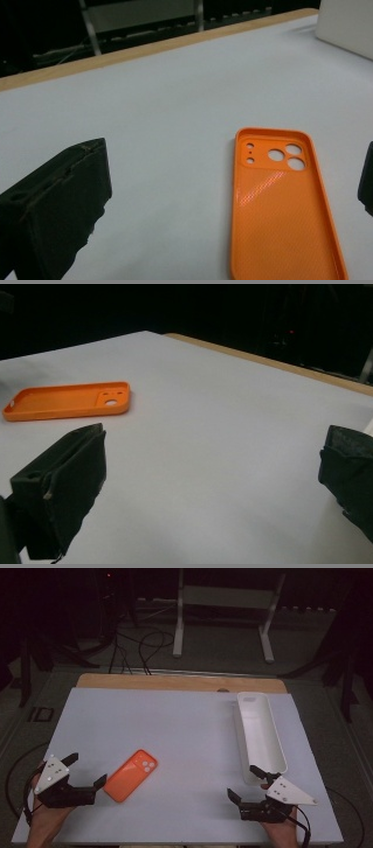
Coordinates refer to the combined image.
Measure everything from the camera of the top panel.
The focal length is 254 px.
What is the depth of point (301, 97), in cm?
33.0
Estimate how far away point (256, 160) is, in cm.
24.4
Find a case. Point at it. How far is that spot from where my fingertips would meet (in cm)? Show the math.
Where the fingertips would meet: pixel (232, 156), depth ~ 11.4 cm
Case: pixel (281, 198), depth ~ 21.2 cm
Forward = object depth - fingertip depth = 21.2 - 11.4 = 9.8 cm
Right of the fingertips ~ 5.0 cm
Down from the fingertips ~ 4.2 cm
Total distance = sqrt(forward**2 + right**2 + down**2) = sqrt(9.8**2 + 5.0**2 + 4.2**2) = 11.8 cm
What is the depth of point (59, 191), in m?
0.061
